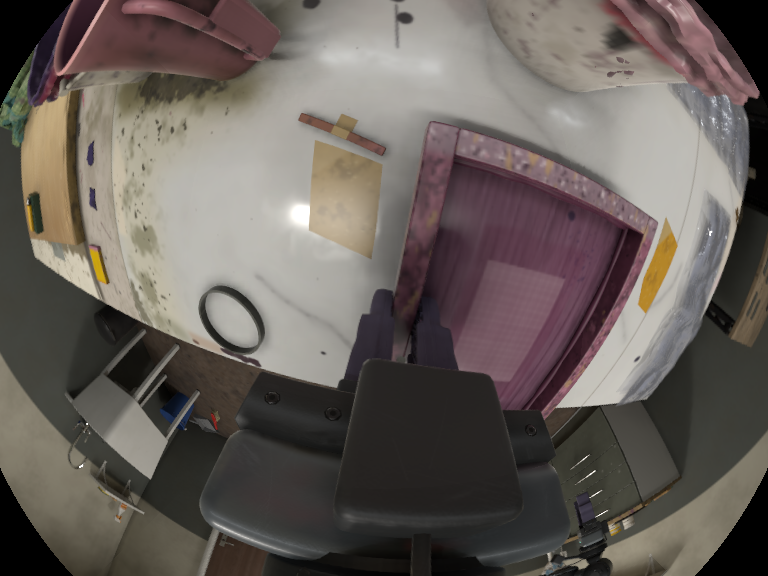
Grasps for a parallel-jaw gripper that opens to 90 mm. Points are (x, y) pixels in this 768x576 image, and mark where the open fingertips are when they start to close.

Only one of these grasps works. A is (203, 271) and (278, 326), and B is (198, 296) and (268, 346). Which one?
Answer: B

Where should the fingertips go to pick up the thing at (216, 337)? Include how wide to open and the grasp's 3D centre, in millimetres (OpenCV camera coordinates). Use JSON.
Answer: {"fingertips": [[201, 287], [263, 351]], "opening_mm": 90, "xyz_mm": [-149, 32, 218]}

